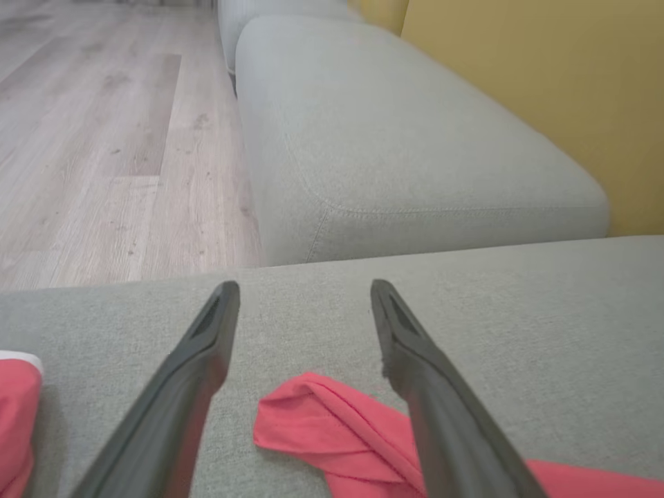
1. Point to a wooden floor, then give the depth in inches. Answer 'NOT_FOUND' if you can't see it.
33,137, 41.1 inches
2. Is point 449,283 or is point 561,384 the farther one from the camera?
point 449,283
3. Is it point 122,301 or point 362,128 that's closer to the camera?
point 122,301
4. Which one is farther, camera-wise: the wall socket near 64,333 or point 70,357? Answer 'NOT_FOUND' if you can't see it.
NOT_FOUND
